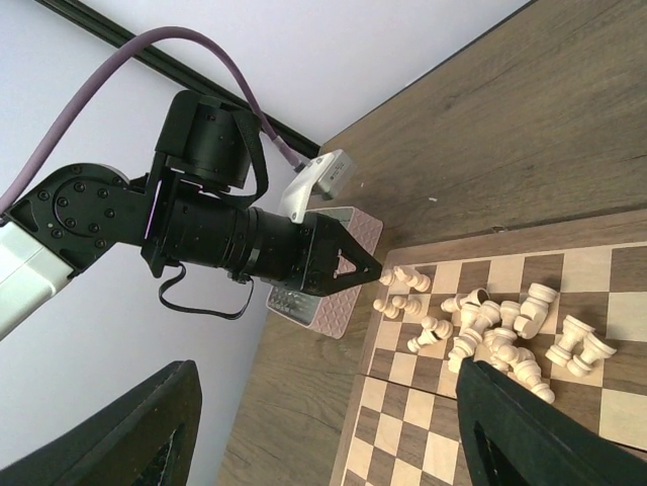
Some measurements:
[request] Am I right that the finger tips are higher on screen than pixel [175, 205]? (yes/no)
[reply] No
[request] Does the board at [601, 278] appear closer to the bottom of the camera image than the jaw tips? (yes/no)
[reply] No
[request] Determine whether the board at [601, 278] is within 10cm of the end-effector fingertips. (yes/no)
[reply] No
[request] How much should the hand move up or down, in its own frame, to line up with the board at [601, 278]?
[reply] Down 5.8cm
